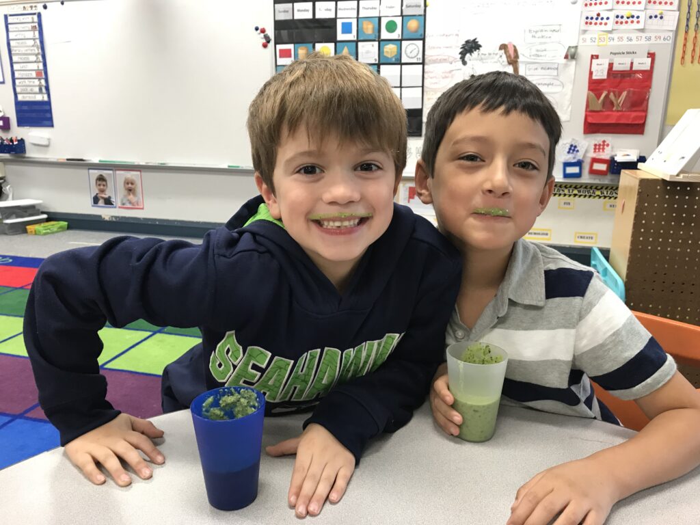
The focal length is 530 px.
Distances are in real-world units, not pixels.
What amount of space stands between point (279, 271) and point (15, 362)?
1.71 m

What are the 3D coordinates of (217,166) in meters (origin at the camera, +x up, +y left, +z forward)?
(0.59, 0.81, 3.28)

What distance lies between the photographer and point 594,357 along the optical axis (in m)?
0.76

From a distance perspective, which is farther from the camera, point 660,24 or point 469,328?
point 660,24

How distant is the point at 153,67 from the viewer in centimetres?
327

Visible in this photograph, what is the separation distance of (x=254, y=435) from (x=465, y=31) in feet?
8.71

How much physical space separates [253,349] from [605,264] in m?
1.46

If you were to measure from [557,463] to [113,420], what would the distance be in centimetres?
57

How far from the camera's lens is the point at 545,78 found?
269 cm

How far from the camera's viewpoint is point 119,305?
684mm

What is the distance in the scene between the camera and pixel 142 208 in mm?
3562

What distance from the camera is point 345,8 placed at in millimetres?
2881

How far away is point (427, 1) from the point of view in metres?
2.76

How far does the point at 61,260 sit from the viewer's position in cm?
69

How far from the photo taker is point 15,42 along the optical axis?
11.6 ft

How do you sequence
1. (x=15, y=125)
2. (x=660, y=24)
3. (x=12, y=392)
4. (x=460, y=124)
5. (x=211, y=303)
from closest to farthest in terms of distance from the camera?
1. (x=211, y=303)
2. (x=460, y=124)
3. (x=12, y=392)
4. (x=660, y=24)
5. (x=15, y=125)

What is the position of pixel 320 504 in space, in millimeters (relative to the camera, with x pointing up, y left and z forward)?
(-252, 30, 558)

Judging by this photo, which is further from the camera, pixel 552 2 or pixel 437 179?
pixel 552 2

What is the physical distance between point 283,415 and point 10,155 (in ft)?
12.7

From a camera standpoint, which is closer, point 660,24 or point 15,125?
point 660,24

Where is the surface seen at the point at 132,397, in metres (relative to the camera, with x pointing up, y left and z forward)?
(-0.44, 0.71, 1.75)

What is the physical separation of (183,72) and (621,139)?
2.47 metres

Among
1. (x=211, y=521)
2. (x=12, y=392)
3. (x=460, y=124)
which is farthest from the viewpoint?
(x=12, y=392)
